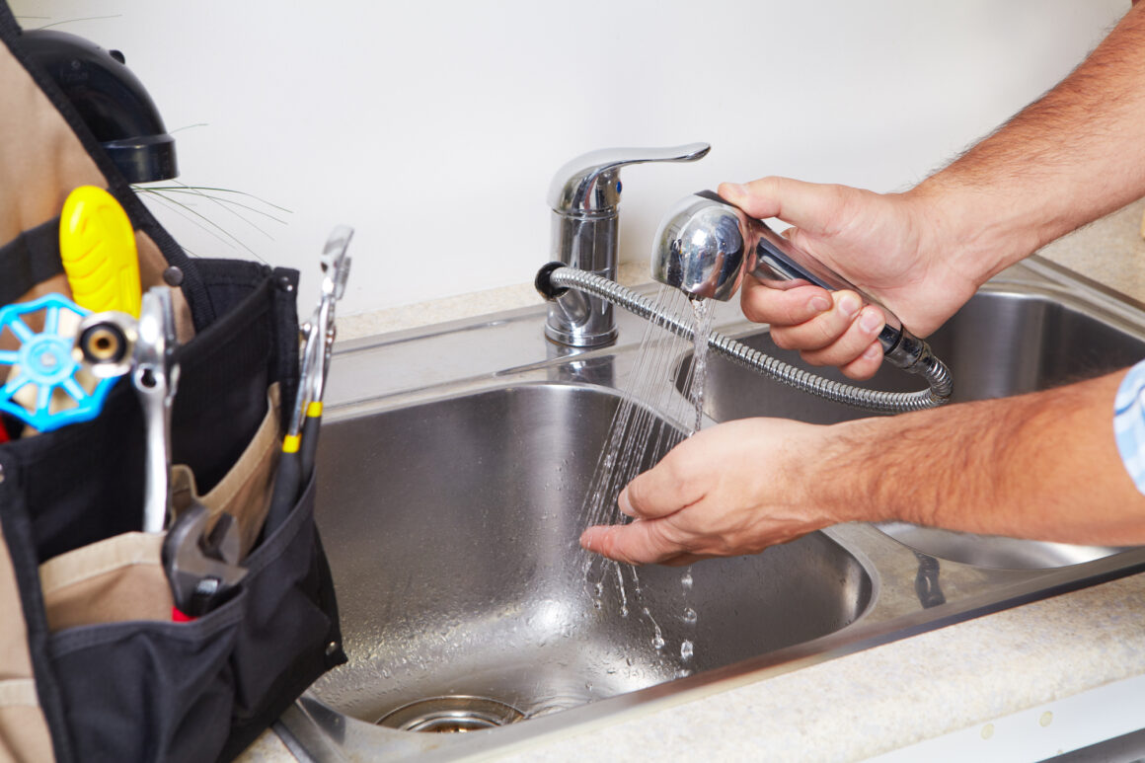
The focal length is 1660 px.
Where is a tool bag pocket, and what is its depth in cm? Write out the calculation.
Position in the image: (201, 661)
Endpoints: (71, 736), (330, 587)
Span in pixels = sqrt((330 - 71)^2 + (736 - 587)^2) = 299 px
Real span: about 14.8 cm
Depth = focal length * real span / span in pixels = 1660 * 14.8 / 299 = 82.2 cm
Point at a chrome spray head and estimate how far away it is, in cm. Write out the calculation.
Position in the image: (757, 250)
Endpoints: (660, 222), (929, 348)
Span in pixels = sqrt((929 - 660)^2 + (348 - 222)^2) = 297 px
Real span: about 18.1 cm
Depth = focal length * real span / span in pixels = 1660 * 18.1 / 297 = 101.2 cm
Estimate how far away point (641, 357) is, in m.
1.309
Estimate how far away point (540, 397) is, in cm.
126.8
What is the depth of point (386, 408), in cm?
121.6
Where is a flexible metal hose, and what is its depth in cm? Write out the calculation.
Position in the image: (764, 360)
Endpoints: (551, 280), (946, 401)
Span in pixels = sqrt((946 - 551)^2 + (401 - 280)^2) = 413 px
Real span: about 29.3 cm
Depth = focal length * real span / span in pixels = 1660 * 29.3 / 413 = 117.8 cm
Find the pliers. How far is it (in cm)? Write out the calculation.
Position in the image: (310, 382)
Endpoints: (267, 535), (344, 226)
Span in pixels = sqrt((344 - 267)^2 + (535 - 226)^2) = 318 px
Real span: about 16.9 cm
Depth = focal length * real span / span in pixels = 1660 * 16.9 / 318 = 88.2 cm
